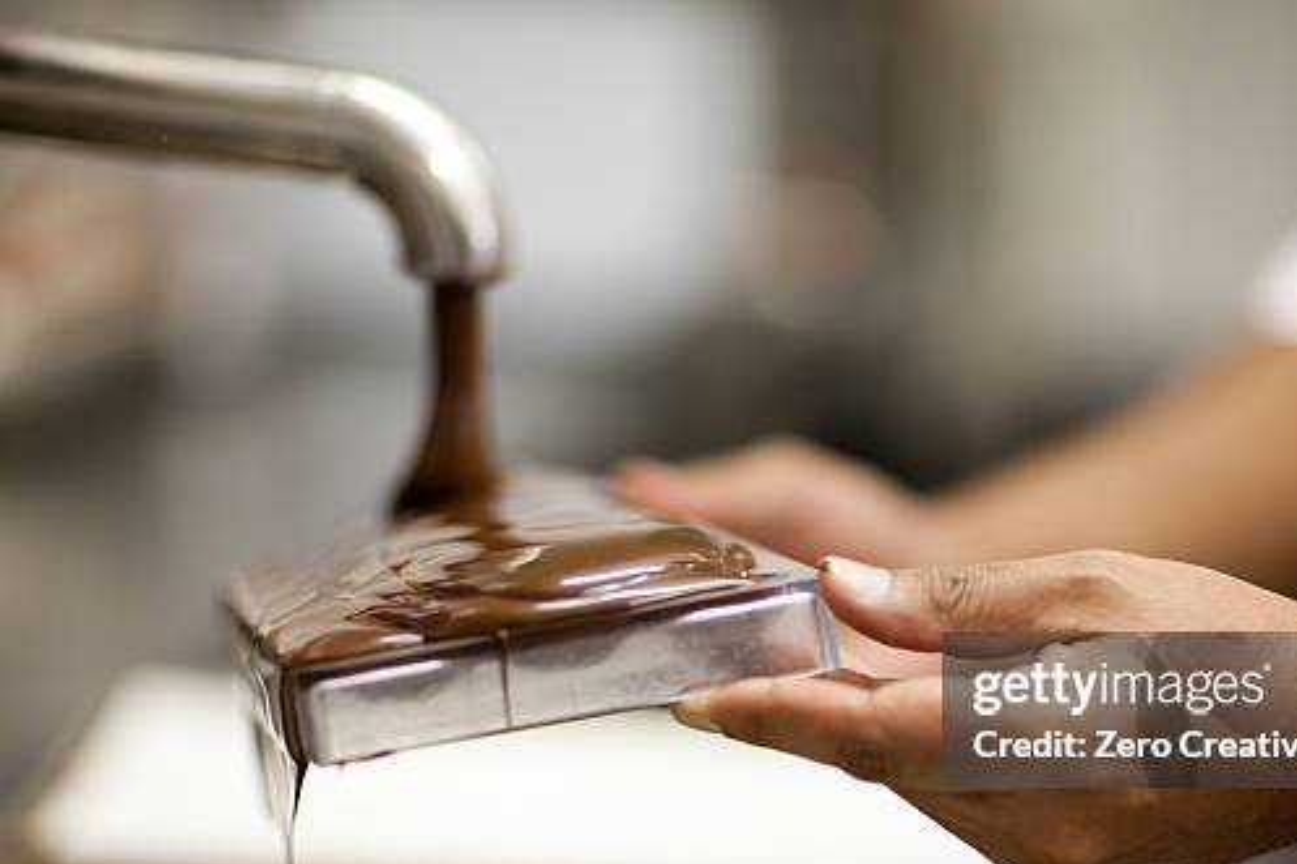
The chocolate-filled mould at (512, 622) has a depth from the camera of 62.6 centimeters.
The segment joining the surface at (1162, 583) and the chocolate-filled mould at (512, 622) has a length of 15.3 centimeters.
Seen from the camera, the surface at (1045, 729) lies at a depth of 62.5 centimeters.
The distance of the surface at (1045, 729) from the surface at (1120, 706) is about 1.8 centimeters.
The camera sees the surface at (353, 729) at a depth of 62.6 centimeters.
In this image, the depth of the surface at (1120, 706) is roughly 62.4 centimeters.
